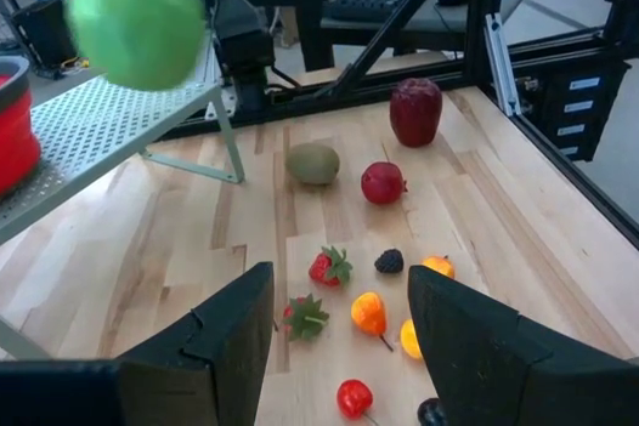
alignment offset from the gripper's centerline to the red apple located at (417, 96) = right: 12.4 centimeters, then up: 2.4 centimeters
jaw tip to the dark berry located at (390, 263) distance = 26.5 centimeters
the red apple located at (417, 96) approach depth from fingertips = 40.3 centimeters
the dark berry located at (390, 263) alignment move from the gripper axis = right: 6.7 centimeters, then down: 11.5 centimeters
